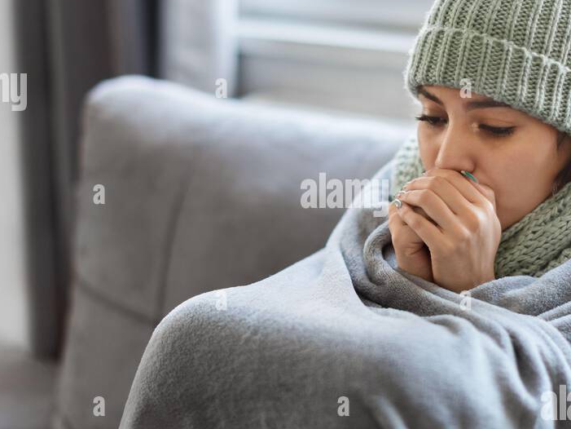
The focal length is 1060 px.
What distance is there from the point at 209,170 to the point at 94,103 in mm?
282

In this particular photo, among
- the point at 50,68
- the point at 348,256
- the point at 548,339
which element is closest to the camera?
the point at 548,339

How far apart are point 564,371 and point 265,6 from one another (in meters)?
1.30

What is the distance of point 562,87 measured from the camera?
1.12m

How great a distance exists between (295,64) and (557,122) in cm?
97

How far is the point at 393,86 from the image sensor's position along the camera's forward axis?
190cm

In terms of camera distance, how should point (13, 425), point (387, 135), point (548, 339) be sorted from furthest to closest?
1. point (13, 425)
2. point (387, 135)
3. point (548, 339)

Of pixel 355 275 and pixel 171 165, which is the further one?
pixel 171 165

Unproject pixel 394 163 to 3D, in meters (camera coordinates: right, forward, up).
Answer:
(0.14, 1.34, 0.06)

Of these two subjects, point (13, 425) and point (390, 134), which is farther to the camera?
point (13, 425)

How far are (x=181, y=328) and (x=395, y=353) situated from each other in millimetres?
225

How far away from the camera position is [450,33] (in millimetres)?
1149

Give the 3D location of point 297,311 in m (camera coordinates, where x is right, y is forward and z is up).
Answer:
(0.01, 1.05, -0.10)

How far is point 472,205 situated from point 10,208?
1.48 m

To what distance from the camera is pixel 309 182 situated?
1.52m

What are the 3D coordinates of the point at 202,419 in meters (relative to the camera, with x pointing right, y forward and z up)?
(-0.08, 1.03, -0.20)

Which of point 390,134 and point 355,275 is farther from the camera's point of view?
point 390,134

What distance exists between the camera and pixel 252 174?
157 cm

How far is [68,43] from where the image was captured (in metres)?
2.08

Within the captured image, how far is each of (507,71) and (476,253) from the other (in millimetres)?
195

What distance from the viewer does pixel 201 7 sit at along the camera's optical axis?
197 centimetres

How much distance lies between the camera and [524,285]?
1.10m

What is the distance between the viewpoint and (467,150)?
1150 mm
